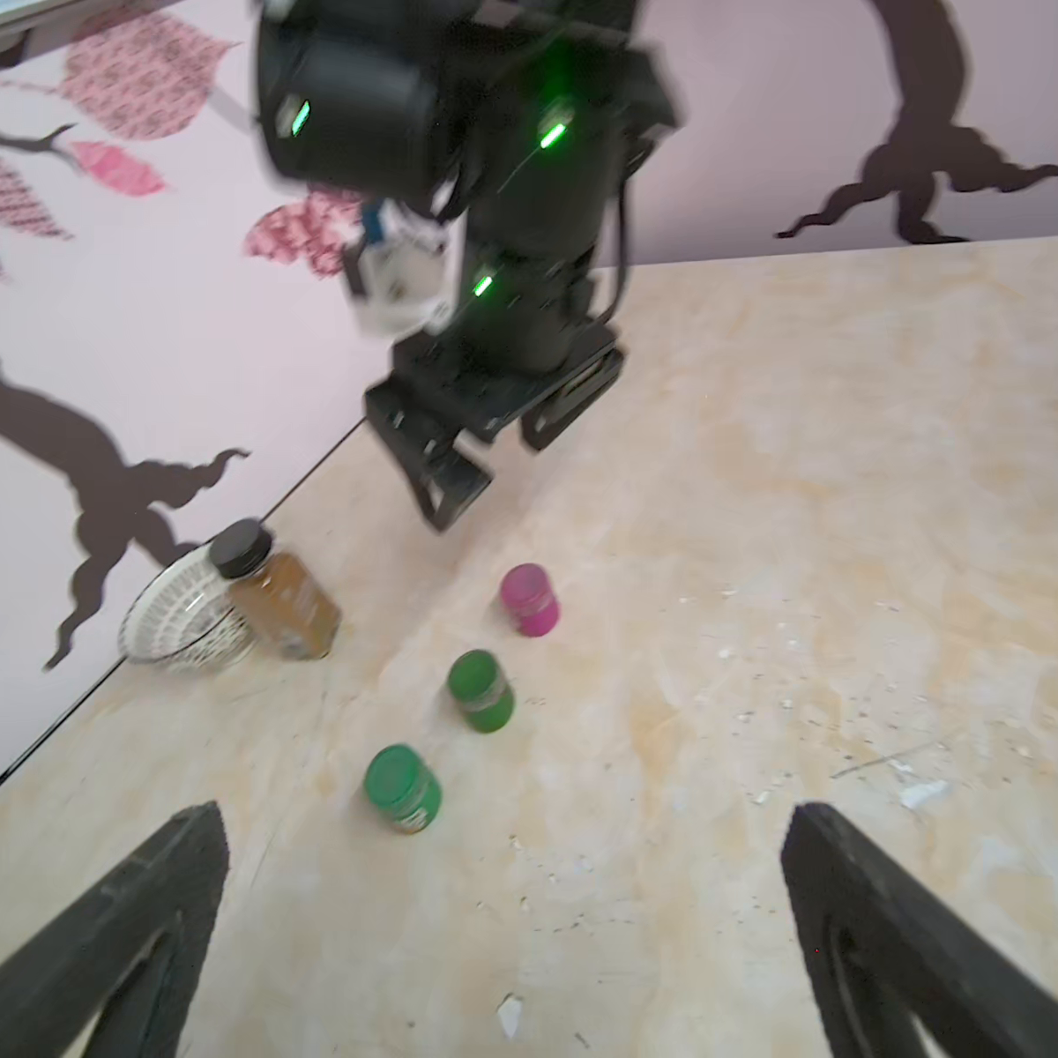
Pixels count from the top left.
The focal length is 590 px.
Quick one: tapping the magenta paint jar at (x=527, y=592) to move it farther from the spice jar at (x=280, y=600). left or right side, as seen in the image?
Left.
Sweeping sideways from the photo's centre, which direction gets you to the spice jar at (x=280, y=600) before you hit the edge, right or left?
Left.
